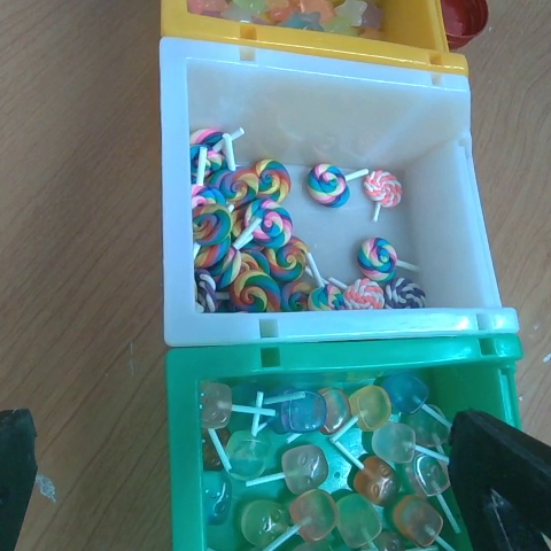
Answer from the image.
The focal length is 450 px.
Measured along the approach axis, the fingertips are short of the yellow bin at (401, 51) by 15 cm.
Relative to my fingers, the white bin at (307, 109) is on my right.
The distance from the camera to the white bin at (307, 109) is 21 cm.
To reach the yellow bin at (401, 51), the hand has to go right.
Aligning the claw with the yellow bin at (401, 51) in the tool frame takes 7 cm right and 8 cm up.
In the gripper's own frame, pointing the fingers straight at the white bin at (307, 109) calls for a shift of 3 cm right and 5 cm up.
